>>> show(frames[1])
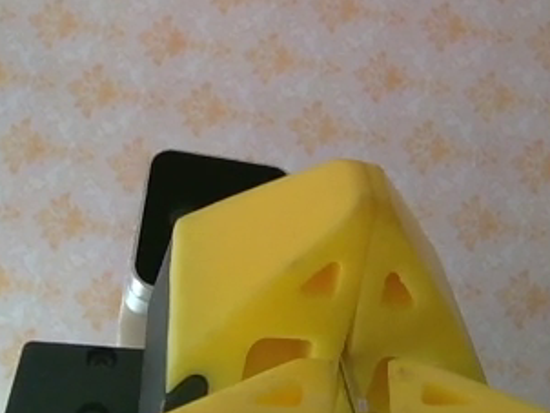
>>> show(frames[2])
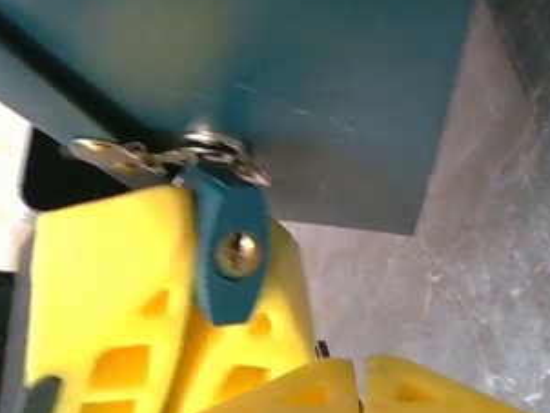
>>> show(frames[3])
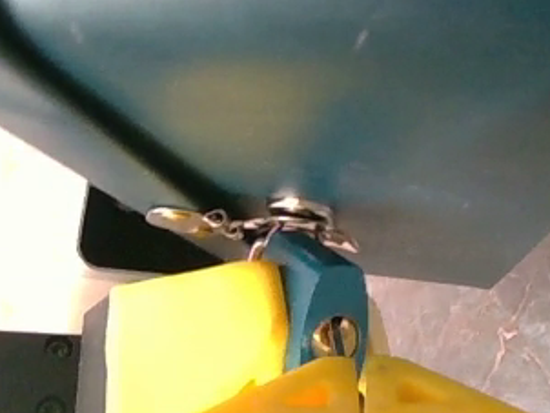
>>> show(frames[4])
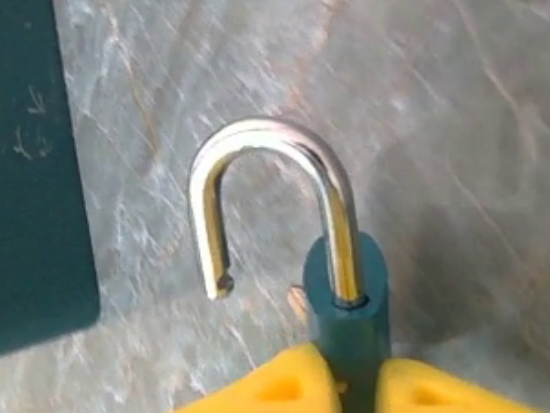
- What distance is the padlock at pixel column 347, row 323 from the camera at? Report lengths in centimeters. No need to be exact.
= 9
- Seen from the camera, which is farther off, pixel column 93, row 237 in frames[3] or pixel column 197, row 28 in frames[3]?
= pixel column 93, row 237 in frames[3]
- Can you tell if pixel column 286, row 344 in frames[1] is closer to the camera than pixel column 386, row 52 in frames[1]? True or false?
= True.
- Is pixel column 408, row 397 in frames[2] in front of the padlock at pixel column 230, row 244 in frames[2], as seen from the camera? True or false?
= True.
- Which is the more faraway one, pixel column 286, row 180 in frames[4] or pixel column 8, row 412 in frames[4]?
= pixel column 8, row 412 in frames[4]
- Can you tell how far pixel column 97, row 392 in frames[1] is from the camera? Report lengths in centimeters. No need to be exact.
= 16
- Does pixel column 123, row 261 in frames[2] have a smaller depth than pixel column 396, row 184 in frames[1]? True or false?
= True.
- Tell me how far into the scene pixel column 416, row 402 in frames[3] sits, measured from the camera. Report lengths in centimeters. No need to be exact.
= 8
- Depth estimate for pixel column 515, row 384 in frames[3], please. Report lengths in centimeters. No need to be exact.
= 26
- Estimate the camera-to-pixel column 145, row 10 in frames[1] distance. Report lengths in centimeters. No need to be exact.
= 80
